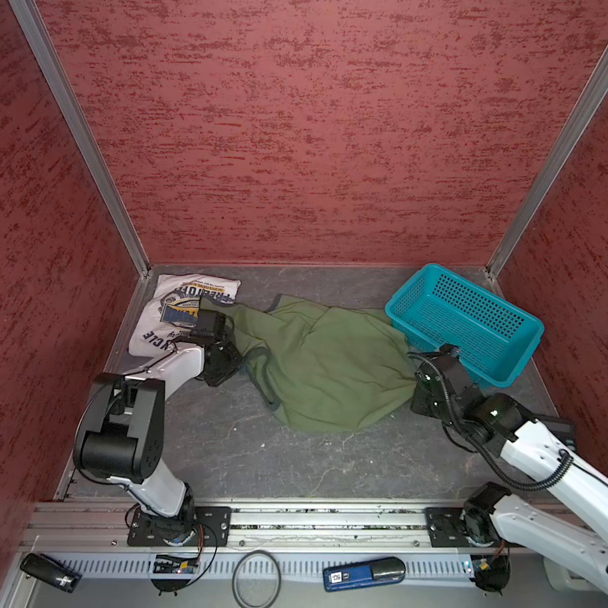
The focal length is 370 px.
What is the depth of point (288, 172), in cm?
99.2
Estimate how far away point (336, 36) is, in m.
0.757
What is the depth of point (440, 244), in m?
1.206
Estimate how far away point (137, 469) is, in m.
0.460
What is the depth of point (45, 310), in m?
0.800
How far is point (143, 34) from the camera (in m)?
0.761
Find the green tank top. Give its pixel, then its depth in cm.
(315, 368), 99.0 cm
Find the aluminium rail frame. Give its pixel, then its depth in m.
(280, 557), 0.724 m
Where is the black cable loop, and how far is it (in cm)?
(238, 564), 70.3 cm
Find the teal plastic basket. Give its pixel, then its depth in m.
(494, 337), 1.068 m
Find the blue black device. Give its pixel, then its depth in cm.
(388, 569), 66.2 cm
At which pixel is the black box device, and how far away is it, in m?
(40, 566), 0.685 m
